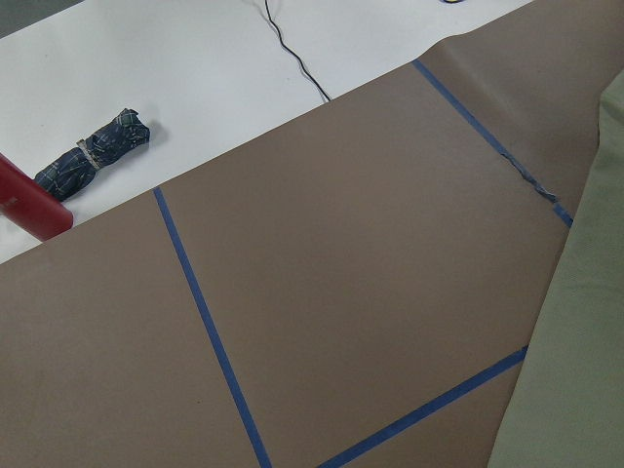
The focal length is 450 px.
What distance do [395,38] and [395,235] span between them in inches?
18.37

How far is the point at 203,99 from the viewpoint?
2.673 ft

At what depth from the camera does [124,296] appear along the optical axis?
21.21 inches

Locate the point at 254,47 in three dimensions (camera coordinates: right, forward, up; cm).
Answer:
(-10.9, 86.1, 36.0)

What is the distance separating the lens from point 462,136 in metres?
0.573

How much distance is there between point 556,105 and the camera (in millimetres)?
574

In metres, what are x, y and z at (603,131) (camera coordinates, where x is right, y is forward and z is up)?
(0.351, 0.546, 0.128)

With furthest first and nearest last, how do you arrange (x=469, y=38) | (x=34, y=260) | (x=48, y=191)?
(x=48, y=191), (x=469, y=38), (x=34, y=260)

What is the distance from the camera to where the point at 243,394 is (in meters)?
0.466

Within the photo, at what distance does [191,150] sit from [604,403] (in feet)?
2.155

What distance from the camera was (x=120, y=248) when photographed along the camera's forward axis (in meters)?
0.571

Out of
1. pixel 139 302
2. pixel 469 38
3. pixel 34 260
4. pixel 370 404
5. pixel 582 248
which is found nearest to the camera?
pixel 370 404

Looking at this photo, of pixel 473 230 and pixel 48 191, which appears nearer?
pixel 473 230

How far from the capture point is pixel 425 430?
0.425 m

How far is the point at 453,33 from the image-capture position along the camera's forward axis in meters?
0.804

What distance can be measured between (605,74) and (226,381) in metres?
0.604

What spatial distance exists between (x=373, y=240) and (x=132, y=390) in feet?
1.022

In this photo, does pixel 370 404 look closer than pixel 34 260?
Yes

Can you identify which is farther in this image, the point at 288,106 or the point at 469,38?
the point at 288,106

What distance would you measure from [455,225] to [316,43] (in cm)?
50.0

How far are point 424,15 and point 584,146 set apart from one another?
0.439 meters

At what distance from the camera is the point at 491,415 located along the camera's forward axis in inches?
16.67

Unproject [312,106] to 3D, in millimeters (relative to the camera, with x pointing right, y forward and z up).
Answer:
(0, 772, 221)
